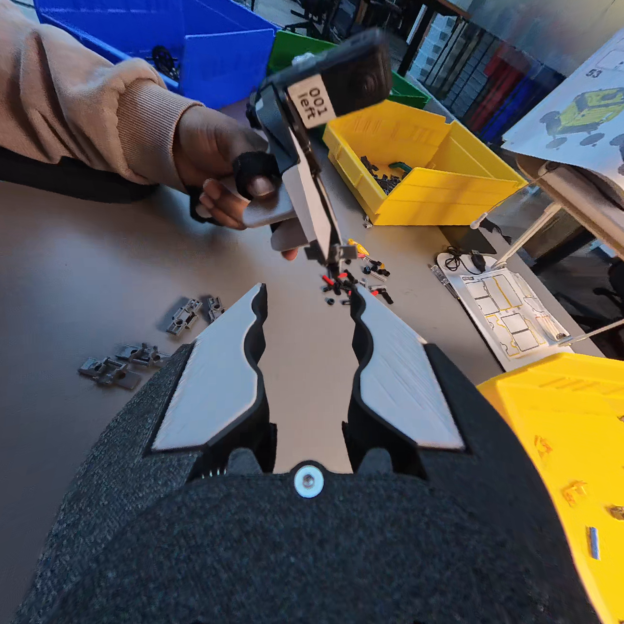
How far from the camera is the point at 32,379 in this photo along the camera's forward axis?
174 millimetres

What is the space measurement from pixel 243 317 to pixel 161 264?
19.4 cm

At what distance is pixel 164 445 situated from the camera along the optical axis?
0.062 meters

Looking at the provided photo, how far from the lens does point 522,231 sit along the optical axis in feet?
8.056

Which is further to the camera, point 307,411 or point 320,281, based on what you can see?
point 320,281

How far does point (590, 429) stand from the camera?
1.016ft

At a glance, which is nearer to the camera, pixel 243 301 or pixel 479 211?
pixel 243 301

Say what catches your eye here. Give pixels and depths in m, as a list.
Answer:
- yellow bin (418, 179): 0.344 m

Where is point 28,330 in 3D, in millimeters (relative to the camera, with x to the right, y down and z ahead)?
(-204, 13, 188)

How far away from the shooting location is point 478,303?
0.364 metres

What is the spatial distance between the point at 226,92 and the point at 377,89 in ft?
1.198

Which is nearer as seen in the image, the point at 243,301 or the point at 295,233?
the point at 243,301

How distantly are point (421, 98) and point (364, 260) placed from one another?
47.5cm

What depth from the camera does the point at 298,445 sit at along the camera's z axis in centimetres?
20.4

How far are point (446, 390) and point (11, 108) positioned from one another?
1.230 feet

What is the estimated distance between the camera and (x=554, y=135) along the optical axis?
0.919 feet

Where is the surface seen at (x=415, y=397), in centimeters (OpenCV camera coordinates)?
(2.9, 2.4, 7.3)

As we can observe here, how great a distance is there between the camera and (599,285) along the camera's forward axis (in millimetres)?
2263
